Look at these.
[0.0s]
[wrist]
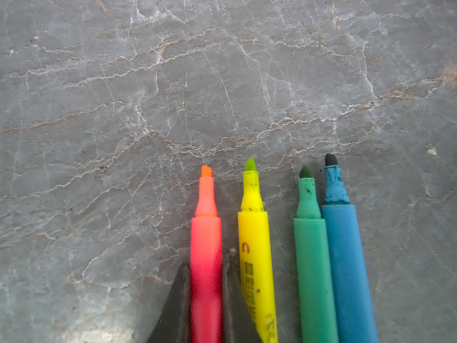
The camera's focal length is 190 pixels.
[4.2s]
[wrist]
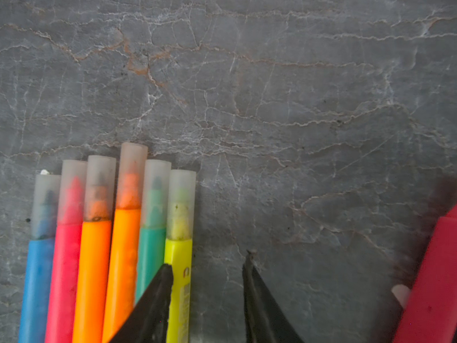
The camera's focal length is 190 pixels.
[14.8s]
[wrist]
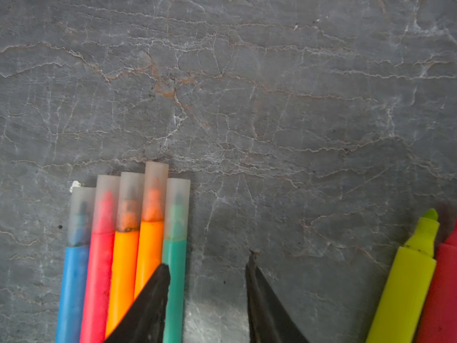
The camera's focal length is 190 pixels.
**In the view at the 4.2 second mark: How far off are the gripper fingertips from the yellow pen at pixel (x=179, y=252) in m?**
0.016

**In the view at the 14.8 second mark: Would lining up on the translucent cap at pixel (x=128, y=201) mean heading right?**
Nope.

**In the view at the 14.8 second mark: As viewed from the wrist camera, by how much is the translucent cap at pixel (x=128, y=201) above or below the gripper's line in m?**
0.011 up

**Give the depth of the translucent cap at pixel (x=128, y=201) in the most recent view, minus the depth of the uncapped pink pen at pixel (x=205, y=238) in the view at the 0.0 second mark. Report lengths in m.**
0.037

